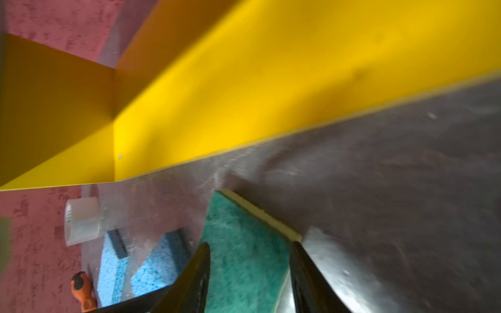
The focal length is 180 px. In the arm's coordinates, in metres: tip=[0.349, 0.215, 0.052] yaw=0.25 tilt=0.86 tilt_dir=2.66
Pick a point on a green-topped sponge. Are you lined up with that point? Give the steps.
Green-topped sponge: pixel (238, 244)
Spot straight below the gripper: (264, 241)
Offset right in the image: about -0.019 m
Offset up in the image: about -0.006 m
Image right, in the arm's axes = (cos(yaw), sin(yaw)) = (cos(0.25), sin(0.25)) = (0.969, 0.247)
Image up, in the arm's axes = (-sin(yaw), cos(yaw)) = (-0.247, 0.969)
Move = offset right * image right + offset up * image up = -0.019 * (0.969, 0.247) + (-0.006) * (-0.247, 0.969) = (-0.017, -0.011) m
Goal = tip + move = (0.349, 0.215) + (-0.017, -0.011) = (0.332, 0.204) m
Distance to move = sqrt((-0.017)^2 + (-0.011)^2) = 0.02025 m
Lined up (within 0.02 m)? 0.02025 >= 0.02, so no
